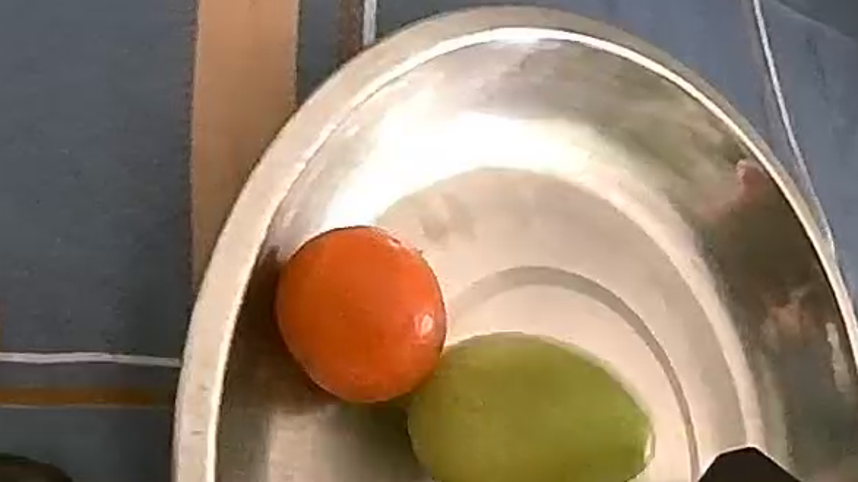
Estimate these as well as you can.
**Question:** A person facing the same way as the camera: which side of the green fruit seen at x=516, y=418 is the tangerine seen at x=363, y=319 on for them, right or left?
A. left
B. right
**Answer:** A

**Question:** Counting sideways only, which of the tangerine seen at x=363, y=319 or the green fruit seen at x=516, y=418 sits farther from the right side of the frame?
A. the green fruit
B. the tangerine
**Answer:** B

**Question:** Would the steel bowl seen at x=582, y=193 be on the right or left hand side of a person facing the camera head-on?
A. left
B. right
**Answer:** A

